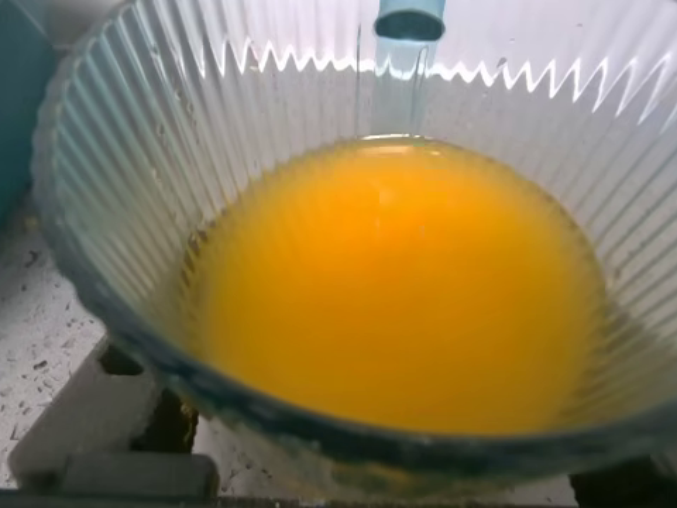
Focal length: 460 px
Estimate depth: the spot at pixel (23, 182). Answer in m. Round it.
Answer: ~0.17 m
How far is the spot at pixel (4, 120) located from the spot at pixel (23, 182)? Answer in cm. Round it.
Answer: ~3 cm
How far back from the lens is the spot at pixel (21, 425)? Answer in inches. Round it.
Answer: ~5 in
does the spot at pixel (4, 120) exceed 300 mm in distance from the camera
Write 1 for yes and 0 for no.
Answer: 0
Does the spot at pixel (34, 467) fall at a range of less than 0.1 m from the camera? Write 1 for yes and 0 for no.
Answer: 1
